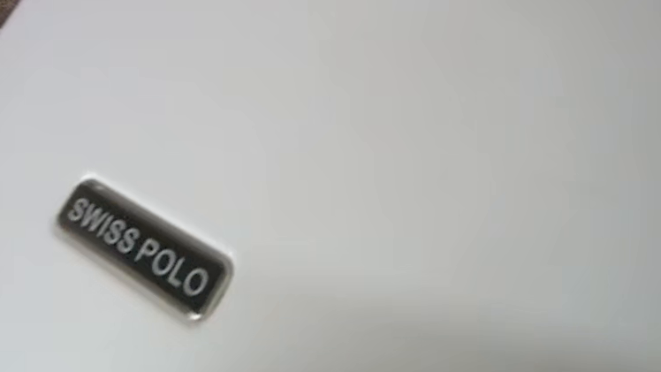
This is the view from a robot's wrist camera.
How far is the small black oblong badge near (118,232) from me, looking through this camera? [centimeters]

The camera is 15.6 cm from the small black oblong badge near (118,232).

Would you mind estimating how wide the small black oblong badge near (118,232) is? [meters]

About 0.016 m across.

